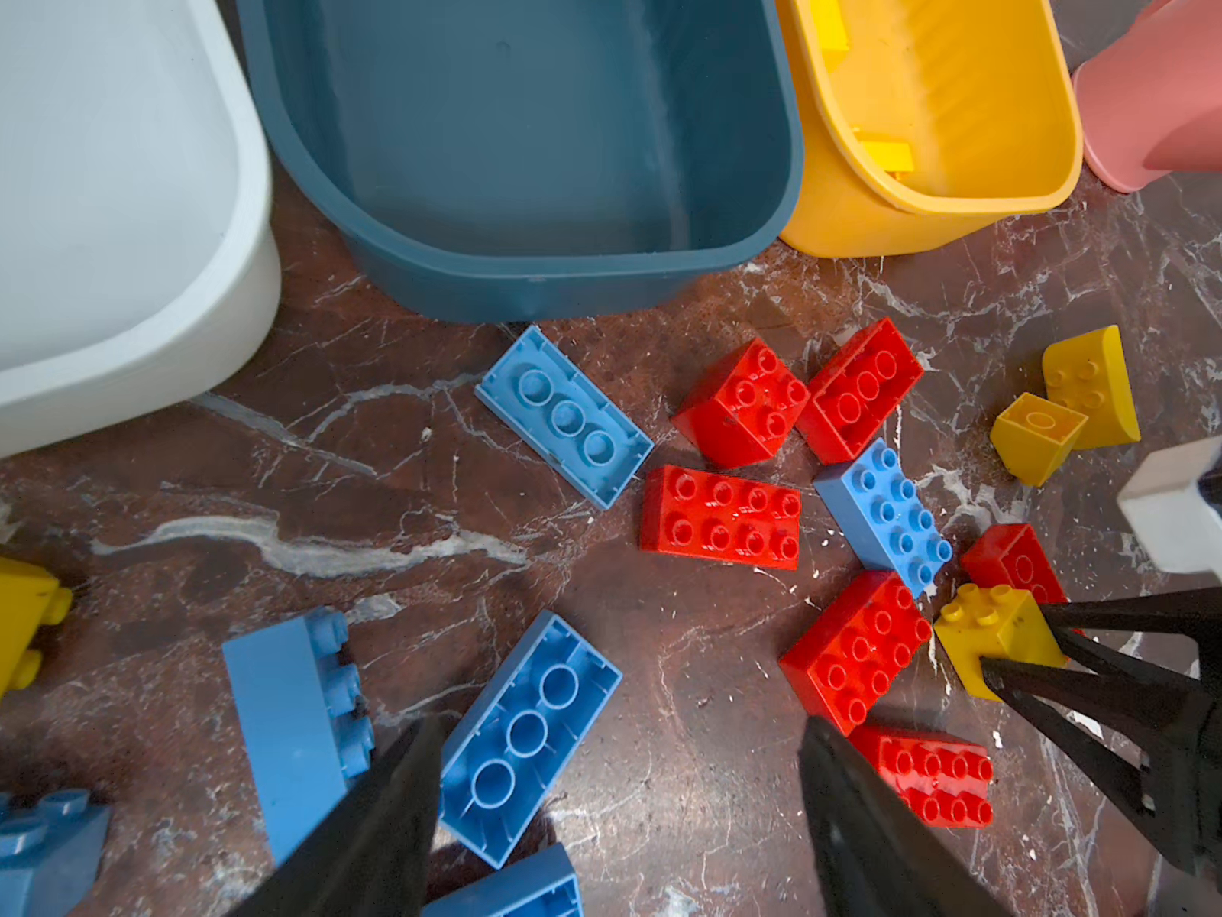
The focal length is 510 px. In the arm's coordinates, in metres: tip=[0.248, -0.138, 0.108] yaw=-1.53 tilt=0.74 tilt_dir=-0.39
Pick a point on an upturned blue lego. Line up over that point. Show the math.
Upturned blue lego: at (524, 730)
Where the gripper would land: (526, 670)
Offset right in the picture: about 0.001 m
Offset up in the picture: about -0.018 m
Picture right, in the arm's axes = (cos(yaw), sin(yaw)) = (cos(-1.53), sin(-1.53)) = (0.041, -0.999)
Picture up, in the arm's axes = (-sin(yaw), cos(yaw)) = (0.999, 0.041)
Move = offset right * picture right + offset up * picture up = 0.001 * (0.041, -0.999) + (-0.018) * (0.999, 0.041) = (-0.018, -0.002) m
Goal = tip + move = (0.248, -0.138) + (-0.018, -0.002) = (0.230, -0.140) m
Distance to move = sqrt((-0.018)^2 + (-0.002)^2) = 0.018 m
Lined up before moving (within 0.02 m)? 0.018 < 0.02, so yes
